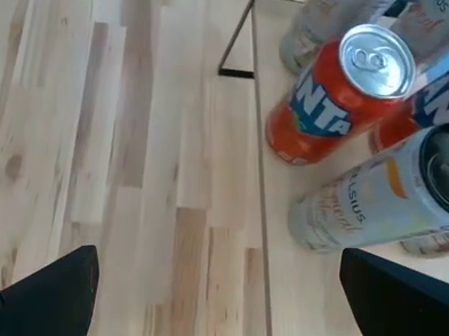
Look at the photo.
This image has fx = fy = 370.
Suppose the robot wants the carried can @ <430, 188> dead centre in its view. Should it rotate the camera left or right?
right
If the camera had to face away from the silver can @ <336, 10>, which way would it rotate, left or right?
left
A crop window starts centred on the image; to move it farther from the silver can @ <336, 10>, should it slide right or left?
left
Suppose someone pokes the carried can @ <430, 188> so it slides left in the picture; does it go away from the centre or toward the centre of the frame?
toward the centre
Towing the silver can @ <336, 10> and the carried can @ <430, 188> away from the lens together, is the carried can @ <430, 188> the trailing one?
yes
